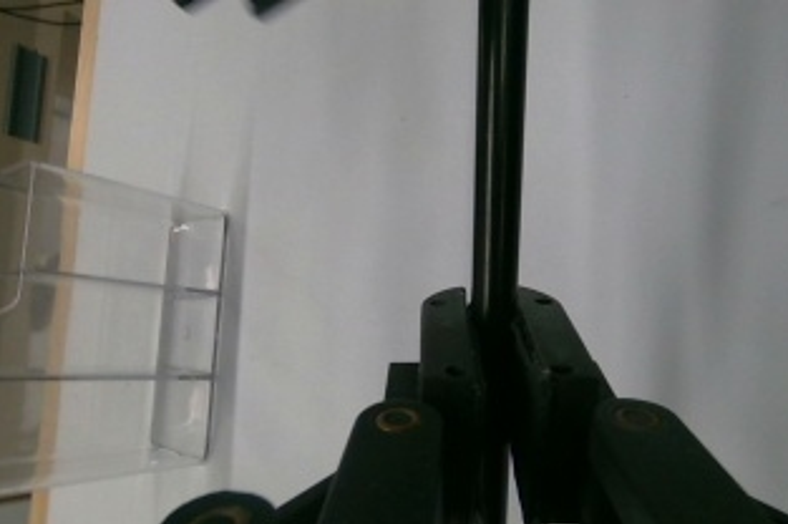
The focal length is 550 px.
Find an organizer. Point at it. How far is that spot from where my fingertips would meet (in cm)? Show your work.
Where the fingertips would meet: at (478, 338), depth ≈ 11.4 cm
Organizer: at (64, 369), depth ≈ 21.5 cm
Forward = object depth - fingertip depth = 21.5 - 11.4 = 10.1 cm
Right of the fingertips ≈ -15.5 cm
Down from the fingertips ≈ 1.9 cm
Straight-line distance = √(forward² + right² + down²) = √(10.1² + (-15.5)² + 1.9²) = 18.6 cm
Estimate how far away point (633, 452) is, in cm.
6.5
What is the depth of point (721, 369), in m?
0.138
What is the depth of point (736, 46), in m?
0.142
